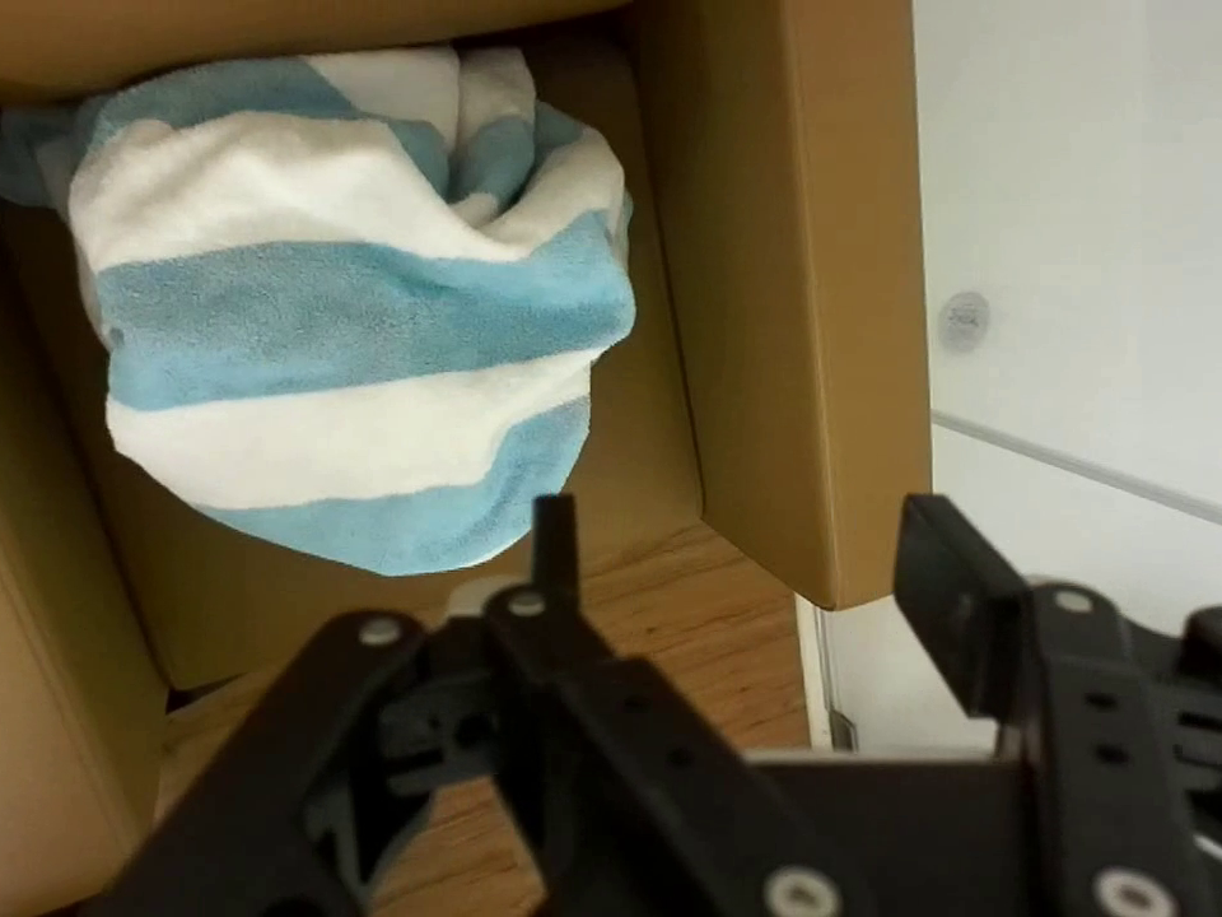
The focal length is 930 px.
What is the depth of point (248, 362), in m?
0.55
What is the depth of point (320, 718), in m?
0.10
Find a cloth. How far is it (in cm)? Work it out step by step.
Position in the image: (354, 320)
Edge pixels: (97, 333), (635, 297)
Apparent size = √((635 − 97)² + (333 − 297)²) = 539 px
Physical size ≈ 33.3 cm
Depth = focal length × physical size ÷ apparent size = 930 × 33.3 ÷ 539 = 57.5 cm
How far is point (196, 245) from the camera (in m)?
0.53
